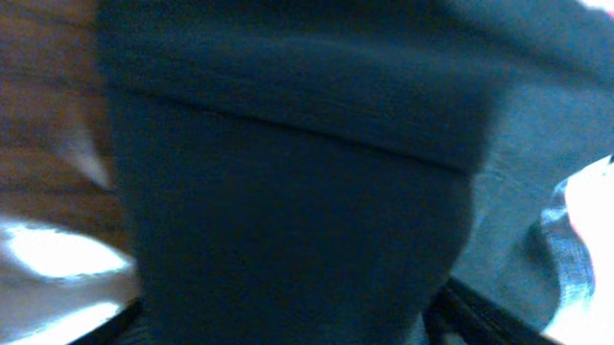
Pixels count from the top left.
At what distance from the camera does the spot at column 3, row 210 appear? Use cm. 6.2 cm
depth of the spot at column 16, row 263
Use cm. 6.8 cm
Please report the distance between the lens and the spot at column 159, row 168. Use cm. 8.0 cm
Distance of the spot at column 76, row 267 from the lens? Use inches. 3.0 in
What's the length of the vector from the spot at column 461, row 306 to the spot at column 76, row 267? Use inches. 3.6 in
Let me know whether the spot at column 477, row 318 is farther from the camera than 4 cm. yes
